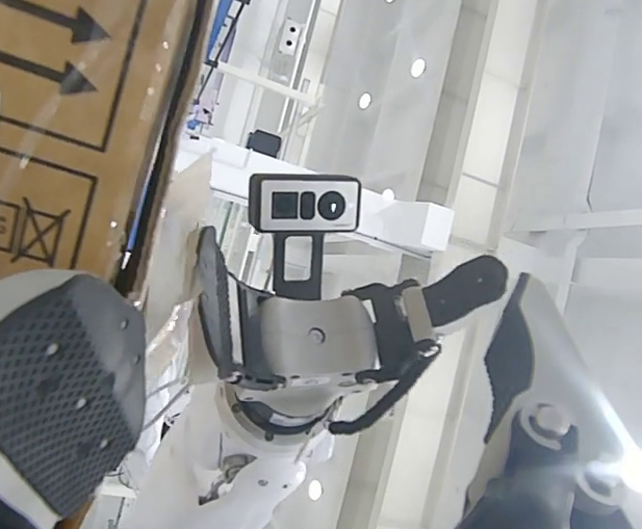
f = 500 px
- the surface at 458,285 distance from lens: 218 mm
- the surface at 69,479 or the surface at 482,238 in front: the surface at 69,479
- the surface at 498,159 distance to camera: 5481 mm
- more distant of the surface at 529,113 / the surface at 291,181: the surface at 529,113
